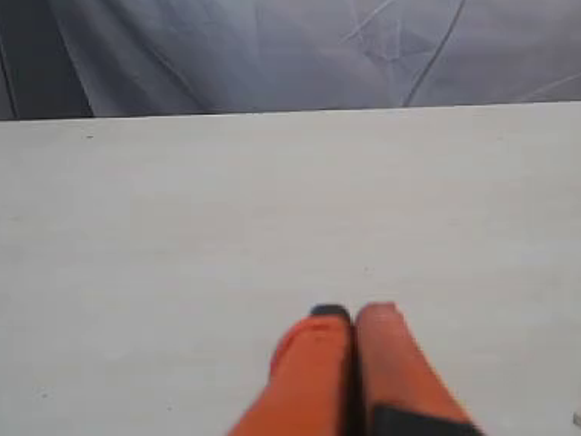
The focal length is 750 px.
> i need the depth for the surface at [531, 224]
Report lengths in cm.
51.4 cm.
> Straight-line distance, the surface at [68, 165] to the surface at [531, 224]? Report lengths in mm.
Around 368 mm, point to point.
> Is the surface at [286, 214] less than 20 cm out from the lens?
No
